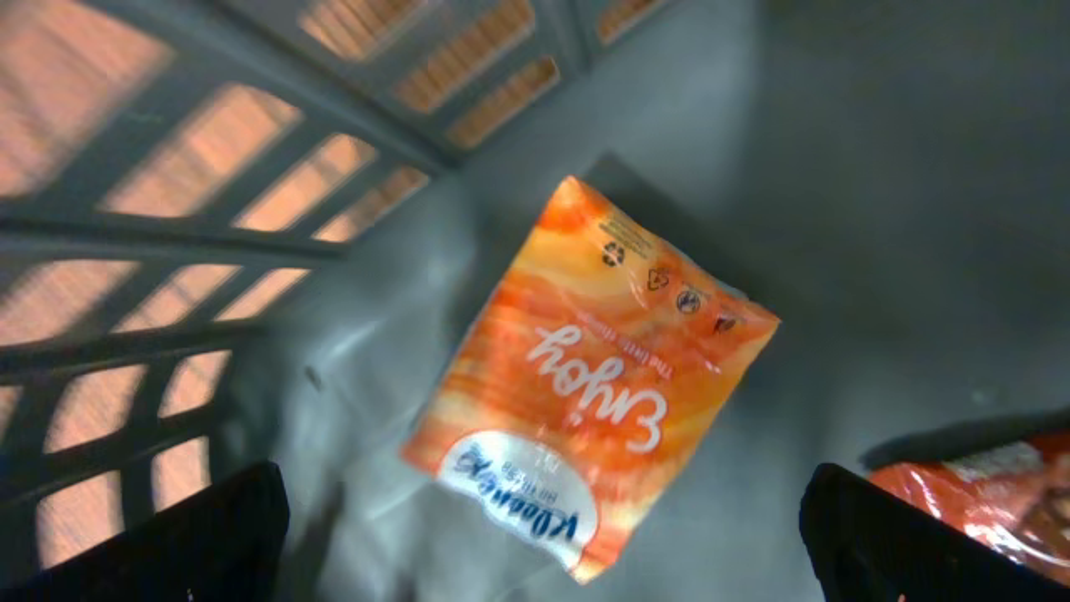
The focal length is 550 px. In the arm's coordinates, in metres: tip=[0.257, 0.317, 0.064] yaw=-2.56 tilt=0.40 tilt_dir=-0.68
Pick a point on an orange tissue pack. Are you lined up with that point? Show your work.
Orange tissue pack: at (614, 341)
Going straight down, the gripper lands at: (544, 460)
Offset right in the picture ≈ 0.014 m
Offset up in the picture ≈ 0.024 m
Picture right, in the arm's axes = (cos(yaw), sin(yaw)) = (cos(-2.56), sin(-2.56)) = (-0.836, -0.549)
Picture up, in the arm's axes = (-sin(yaw), cos(yaw)) = (0.549, -0.836)
Move = offset right × picture right + offset up × picture up = 0.014 × (-0.836, -0.549) + 0.024 × (0.549, -0.836) = (0.001, -0.028) m
Goal = tip + move = (0.257, 0.317) + (0.001, -0.028) = (0.258, 0.289) m
Distance to move = √(0.001² + (-0.028)²) = 0.028 m
Lined up (within 0.02 m)? 0.028 ≥ 0.02, so no
